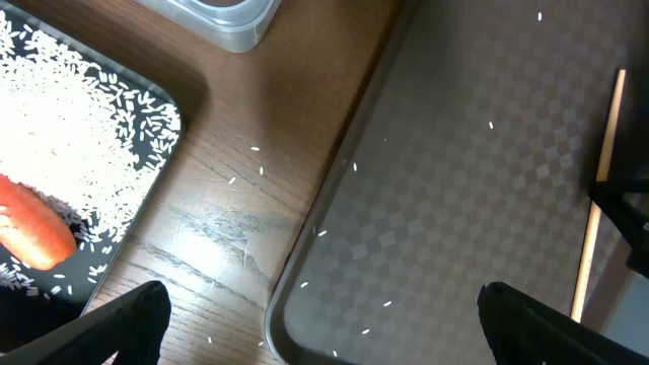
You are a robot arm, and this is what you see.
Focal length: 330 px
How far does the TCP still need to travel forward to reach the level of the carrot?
It's 9.8 centimetres.
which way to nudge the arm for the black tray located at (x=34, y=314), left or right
Left for the black tray located at (x=34, y=314).
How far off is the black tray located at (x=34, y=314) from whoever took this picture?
Roughly 22.7 centimetres.
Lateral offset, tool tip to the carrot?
It comes to 18.3 centimetres to the left.
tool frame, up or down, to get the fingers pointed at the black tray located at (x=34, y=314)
Shift down.
